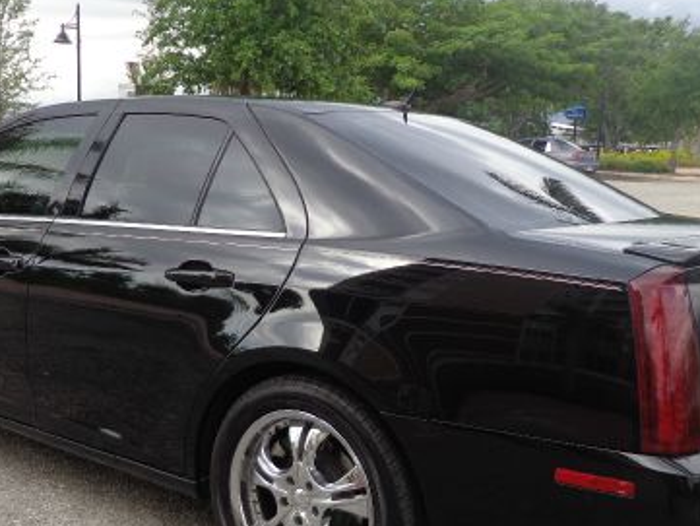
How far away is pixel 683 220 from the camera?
3.32 meters

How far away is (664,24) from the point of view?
170 ft

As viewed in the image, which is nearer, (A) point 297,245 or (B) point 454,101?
(A) point 297,245

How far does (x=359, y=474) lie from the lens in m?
2.71

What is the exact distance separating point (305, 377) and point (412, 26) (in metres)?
34.4

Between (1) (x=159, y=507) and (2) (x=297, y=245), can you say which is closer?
(2) (x=297, y=245)

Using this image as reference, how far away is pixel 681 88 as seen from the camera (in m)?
45.2

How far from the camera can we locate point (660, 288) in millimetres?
2338

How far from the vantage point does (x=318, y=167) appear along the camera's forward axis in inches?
119

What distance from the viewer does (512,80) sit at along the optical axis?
126 feet

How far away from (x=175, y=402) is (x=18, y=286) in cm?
91

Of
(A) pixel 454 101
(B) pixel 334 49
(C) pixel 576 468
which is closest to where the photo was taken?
(C) pixel 576 468

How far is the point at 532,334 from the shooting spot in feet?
7.88

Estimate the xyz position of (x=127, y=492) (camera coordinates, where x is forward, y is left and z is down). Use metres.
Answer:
(3.75, 0.89, 0.91)

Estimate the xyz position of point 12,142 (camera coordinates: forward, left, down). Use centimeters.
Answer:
(396, 143, -51)

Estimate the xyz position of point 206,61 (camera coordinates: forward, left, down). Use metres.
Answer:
(18.32, 2.80, -3.93)

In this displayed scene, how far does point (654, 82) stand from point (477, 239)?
46.2 m

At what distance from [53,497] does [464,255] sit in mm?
2052

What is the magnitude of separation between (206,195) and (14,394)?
1175mm

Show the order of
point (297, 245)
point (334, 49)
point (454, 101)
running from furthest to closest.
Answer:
point (454, 101) > point (334, 49) > point (297, 245)

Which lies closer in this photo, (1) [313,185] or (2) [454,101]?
(1) [313,185]

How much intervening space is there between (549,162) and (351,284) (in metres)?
1.43

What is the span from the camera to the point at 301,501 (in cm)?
282
